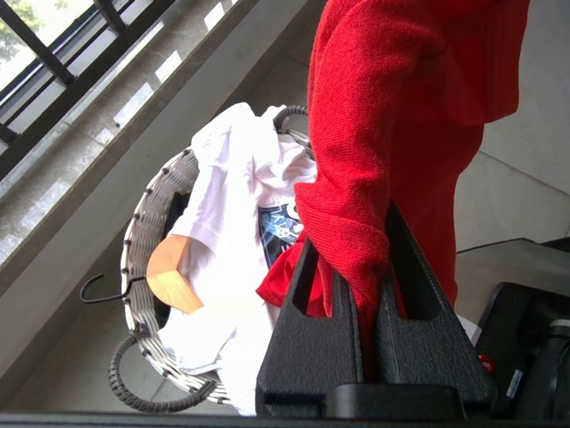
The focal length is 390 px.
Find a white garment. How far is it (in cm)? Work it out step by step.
Location: (237, 178)
Edges: (191, 373), (260, 116)
Apparent span = sqrt((260 - 191)^2 + (373 - 116)^2) = 266 px
Physical span: about 36.9 cm
Distance from the camera = focal length * physical span / apparent span = 390 * 36.9 / 266 = 54.1 cm
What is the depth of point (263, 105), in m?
1.00
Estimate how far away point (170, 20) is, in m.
0.75
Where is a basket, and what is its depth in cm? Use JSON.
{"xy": [142, 238], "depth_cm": 57.0}
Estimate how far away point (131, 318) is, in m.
0.52
